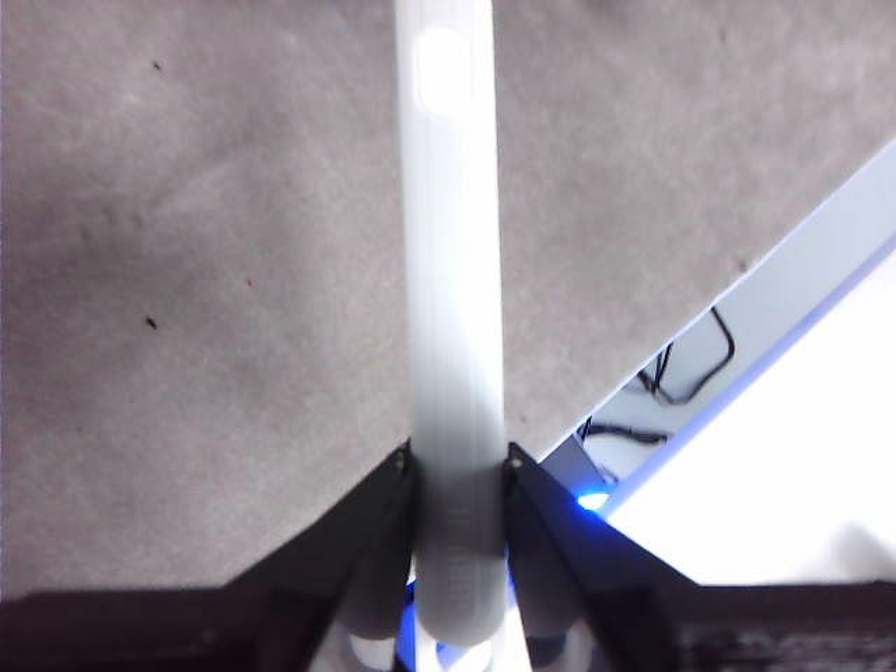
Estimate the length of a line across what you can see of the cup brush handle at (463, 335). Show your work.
Physical size ≈ 1.7 cm
Edges: (408, 337), (502, 334)
Size in pixels = √((502 - 408)² + (337 - 334)²) = 94 px
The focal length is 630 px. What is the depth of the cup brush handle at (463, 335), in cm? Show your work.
Distance = focal length × physical size / size in pixels = 630 × 1.7 / 94 = 11.4 cm
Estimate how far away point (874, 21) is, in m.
0.49
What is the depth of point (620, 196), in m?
0.36
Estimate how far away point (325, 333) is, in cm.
28.8
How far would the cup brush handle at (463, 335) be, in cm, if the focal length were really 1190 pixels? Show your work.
Distance = focal length × physical size / size in pixels = 1190 × 1.7 / 94 = 21.5 cm
